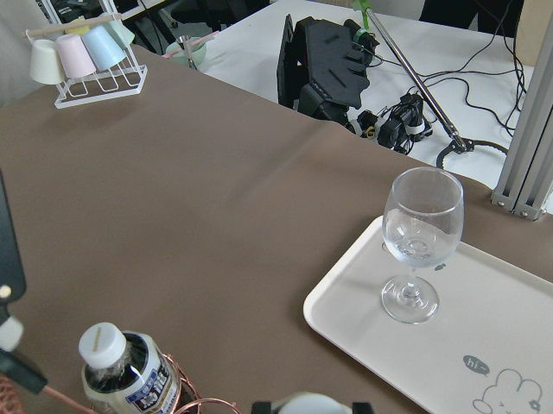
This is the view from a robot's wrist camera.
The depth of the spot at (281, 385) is 0.466 m.
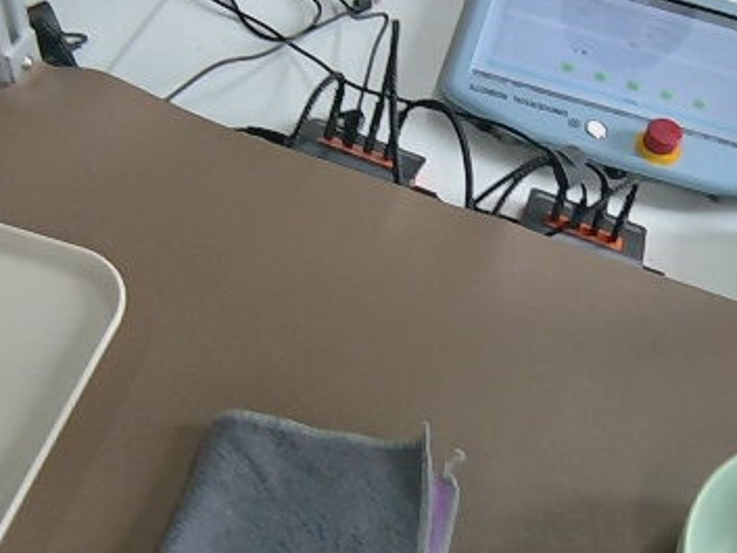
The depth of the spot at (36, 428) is 0.488 m.
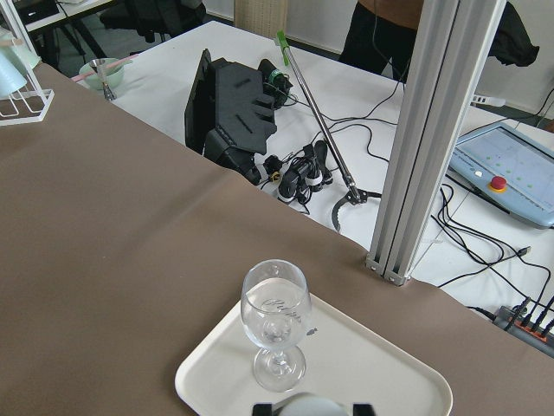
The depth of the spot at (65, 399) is 0.519 m.
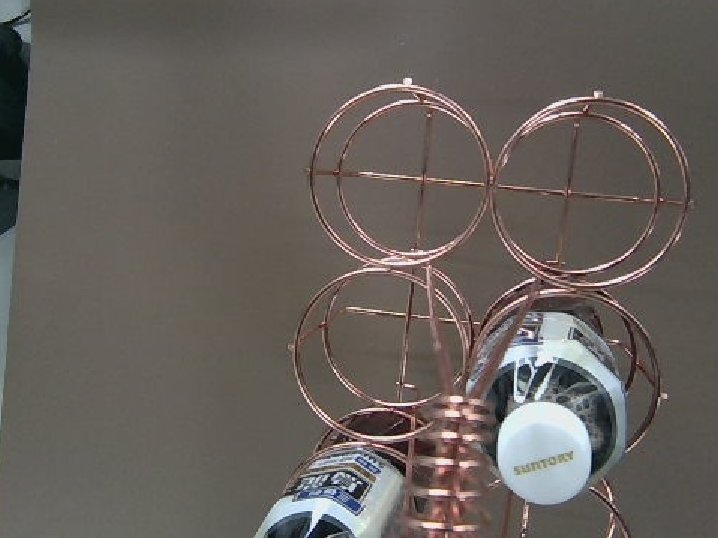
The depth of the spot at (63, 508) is 0.552 m.
